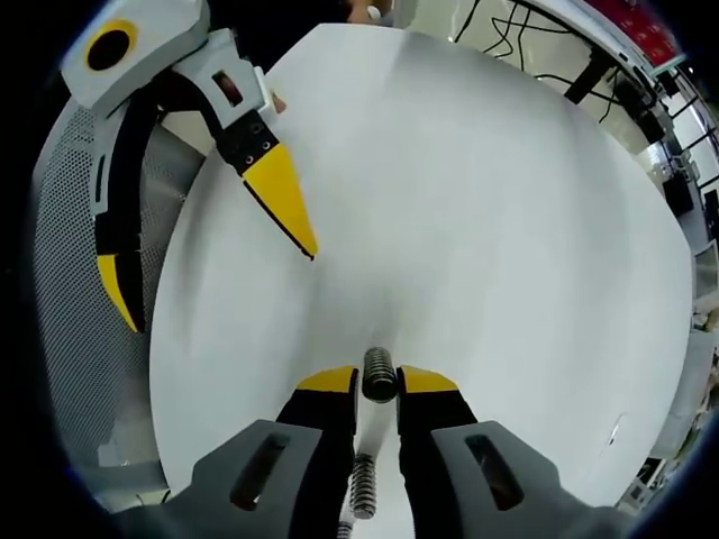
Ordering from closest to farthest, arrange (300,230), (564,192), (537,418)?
(300,230) → (537,418) → (564,192)

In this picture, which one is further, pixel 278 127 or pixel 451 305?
pixel 278 127

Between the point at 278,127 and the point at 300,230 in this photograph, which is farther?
the point at 278,127

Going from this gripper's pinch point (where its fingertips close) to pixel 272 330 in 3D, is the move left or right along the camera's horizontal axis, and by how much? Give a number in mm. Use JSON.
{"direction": "left", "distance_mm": 67}

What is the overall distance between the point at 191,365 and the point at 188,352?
0.43 inches

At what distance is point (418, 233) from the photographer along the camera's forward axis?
0.508 feet

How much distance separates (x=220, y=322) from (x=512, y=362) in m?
0.212

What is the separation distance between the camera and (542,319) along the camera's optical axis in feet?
0.478

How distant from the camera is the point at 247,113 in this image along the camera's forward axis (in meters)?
0.076

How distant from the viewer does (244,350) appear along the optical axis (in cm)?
13.9

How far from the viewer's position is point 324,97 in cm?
17.6

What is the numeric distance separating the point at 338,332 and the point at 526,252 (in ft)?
0.491

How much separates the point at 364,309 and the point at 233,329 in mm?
93

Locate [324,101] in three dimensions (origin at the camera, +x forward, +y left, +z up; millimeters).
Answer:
(175, 40, 147)

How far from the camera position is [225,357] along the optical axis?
5.41 inches

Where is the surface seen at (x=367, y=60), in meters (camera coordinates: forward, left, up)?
(0.188, 0.001, 0.223)

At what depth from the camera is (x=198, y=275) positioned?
14.7 cm

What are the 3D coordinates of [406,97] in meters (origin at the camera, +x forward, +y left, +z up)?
(0.177, -0.034, 0.154)

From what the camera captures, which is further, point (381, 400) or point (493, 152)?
point (493, 152)

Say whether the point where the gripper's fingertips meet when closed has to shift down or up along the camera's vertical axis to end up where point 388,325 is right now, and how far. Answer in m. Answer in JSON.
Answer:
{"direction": "up", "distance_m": 0.024}

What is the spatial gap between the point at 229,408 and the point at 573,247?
0.315m

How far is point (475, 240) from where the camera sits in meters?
0.155

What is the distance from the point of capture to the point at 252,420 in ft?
0.425

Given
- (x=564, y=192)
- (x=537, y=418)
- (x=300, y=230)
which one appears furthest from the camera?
(x=564, y=192)

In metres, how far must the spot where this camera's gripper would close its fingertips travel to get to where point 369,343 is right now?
0.022

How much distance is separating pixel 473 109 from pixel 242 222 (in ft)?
0.749

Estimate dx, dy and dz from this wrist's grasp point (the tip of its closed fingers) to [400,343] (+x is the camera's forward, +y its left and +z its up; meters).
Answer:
(0.017, -0.016, 0.013)
